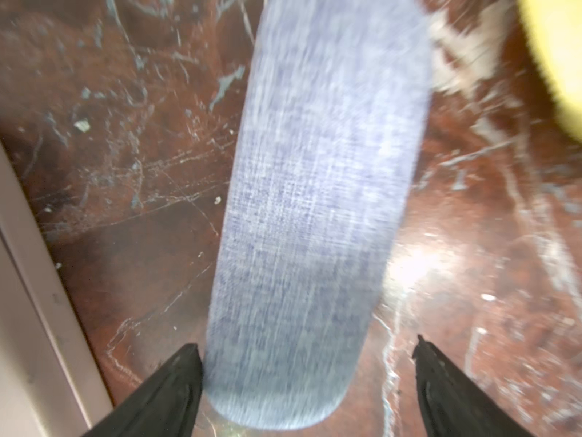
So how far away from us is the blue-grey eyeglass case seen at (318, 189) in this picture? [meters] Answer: It's 0.077 m away.
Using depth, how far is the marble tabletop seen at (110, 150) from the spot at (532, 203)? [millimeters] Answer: 197 mm
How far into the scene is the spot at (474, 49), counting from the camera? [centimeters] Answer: Somewhere near 9.9 cm.
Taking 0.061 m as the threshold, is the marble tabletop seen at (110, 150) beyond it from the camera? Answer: yes
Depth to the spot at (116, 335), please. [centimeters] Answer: Roughly 13.2 cm from the viewpoint.
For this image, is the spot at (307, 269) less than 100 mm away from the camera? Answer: yes
